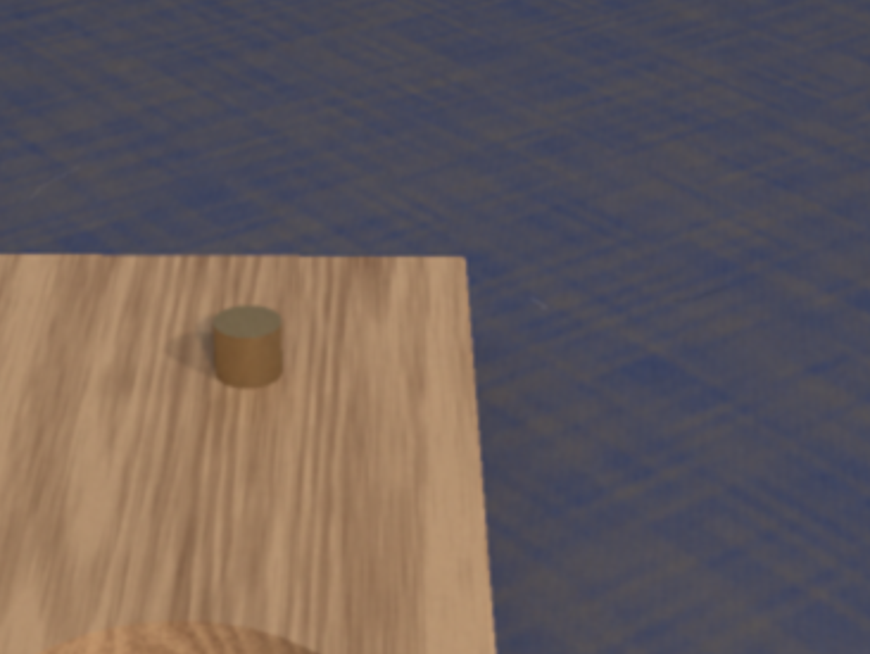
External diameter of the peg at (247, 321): 1cm
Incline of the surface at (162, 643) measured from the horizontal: 90°
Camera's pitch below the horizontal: 28°
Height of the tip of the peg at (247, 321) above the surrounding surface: 1cm
